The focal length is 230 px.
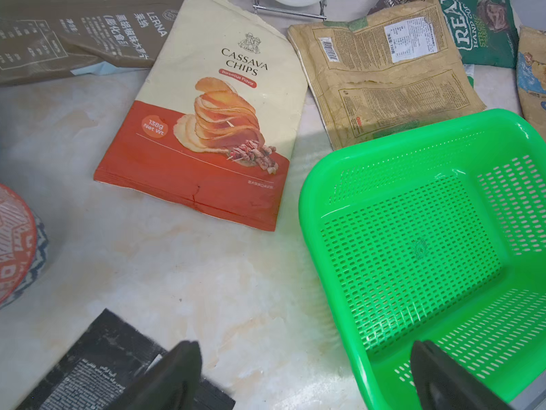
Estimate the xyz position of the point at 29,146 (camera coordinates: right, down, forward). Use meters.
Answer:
(-0.255, -0.058, 0.278)

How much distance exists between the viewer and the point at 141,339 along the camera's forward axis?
9.34 inches

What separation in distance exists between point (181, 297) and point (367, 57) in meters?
0.419

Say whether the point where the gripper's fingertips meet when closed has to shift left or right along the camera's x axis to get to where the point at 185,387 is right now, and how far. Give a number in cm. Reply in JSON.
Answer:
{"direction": "left", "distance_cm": 4.2}

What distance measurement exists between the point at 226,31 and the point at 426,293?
435mm

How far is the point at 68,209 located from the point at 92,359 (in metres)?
0.142

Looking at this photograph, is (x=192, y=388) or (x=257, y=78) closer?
(x=192, y=388)

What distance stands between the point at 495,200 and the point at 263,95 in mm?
384

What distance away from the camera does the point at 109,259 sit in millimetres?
256

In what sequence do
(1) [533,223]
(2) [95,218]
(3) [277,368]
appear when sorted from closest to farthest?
1. (3) [277,368]
2. (2) [95,218]
3. (1) [533,223]

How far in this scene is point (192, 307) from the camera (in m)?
0.252

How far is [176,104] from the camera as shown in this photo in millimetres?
294

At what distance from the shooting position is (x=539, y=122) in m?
0.414

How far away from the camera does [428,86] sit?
1.204 feet

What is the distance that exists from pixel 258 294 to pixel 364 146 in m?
0.193

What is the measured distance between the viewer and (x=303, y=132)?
1.094 ft

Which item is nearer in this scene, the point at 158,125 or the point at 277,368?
the point at 277,368

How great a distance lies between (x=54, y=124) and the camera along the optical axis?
288 millimetres

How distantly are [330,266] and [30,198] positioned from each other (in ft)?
1.013

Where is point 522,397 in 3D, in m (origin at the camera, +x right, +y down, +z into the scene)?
(0.349, 0.251, 0.268)

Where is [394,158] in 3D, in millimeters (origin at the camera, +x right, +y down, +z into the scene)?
(142, -50, 252)

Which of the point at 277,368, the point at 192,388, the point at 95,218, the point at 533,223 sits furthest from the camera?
the point at 533,223

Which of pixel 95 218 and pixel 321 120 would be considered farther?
pixel 321 120

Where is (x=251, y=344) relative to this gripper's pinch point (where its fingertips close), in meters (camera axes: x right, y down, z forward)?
(-0.033, 0.088, 0.157)

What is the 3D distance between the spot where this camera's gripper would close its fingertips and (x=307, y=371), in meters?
0.199

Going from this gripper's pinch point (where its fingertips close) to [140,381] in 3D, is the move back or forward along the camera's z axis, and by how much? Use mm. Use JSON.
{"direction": "back", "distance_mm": 20}

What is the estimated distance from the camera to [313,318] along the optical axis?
0.864ft
